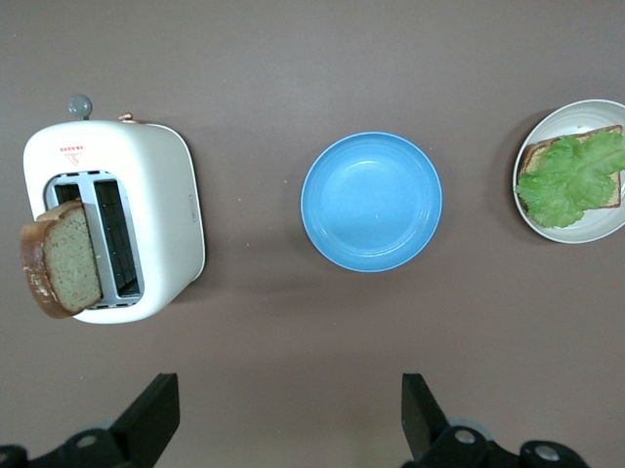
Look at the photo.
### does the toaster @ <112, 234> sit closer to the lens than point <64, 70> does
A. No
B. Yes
B. Yes

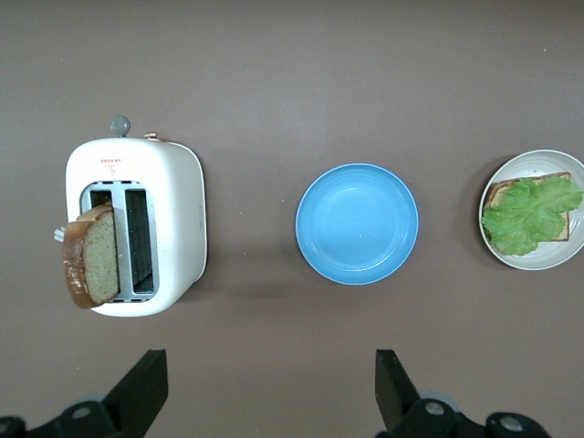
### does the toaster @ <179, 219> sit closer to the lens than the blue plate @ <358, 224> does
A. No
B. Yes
B. Yes

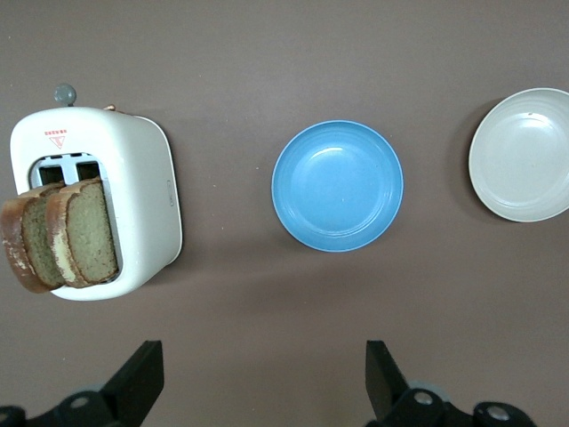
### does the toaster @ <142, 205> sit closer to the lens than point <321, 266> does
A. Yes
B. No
A. Yes

